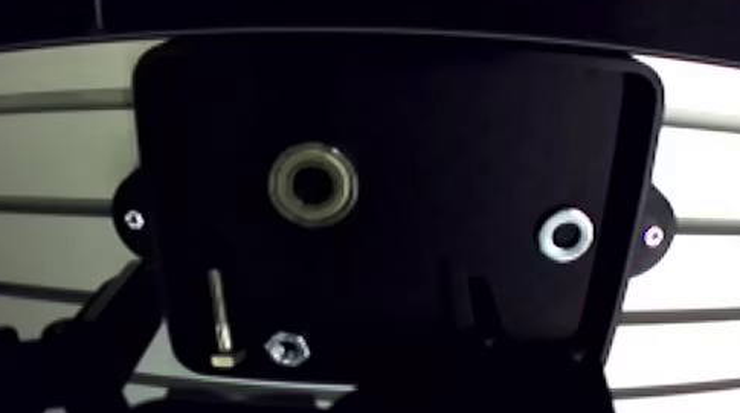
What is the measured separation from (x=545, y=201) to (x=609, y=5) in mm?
84

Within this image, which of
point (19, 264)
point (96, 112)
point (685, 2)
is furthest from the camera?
point (19, 264)

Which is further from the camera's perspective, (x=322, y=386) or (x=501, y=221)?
(x=322, y=386)

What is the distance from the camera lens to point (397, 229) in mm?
237

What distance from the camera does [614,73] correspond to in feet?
0.683

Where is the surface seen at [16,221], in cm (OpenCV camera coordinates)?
(-17.7, 0.7, 25.3)

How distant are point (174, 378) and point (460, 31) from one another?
221 mm

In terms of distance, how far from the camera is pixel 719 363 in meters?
0.269

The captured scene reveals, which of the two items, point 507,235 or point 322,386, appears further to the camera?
point 322,386

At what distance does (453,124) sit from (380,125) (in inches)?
1.10

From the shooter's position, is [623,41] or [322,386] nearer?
[623,41]

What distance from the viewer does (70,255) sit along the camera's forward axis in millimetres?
258

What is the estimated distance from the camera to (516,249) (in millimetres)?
239

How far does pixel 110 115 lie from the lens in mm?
230

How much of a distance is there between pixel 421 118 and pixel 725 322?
193mm

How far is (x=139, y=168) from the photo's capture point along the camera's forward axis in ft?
0.761

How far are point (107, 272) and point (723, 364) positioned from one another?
32.5cm

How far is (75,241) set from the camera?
255mm

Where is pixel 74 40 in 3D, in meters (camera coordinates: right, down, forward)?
(-0.127, -0.070, 0.219)

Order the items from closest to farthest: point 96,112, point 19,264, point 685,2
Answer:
point 685,2 → point 96,112 → point 19,264

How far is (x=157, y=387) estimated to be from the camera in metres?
0.290

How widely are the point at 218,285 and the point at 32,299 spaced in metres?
0.120

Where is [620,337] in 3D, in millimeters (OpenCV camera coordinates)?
(122, 65, 263)
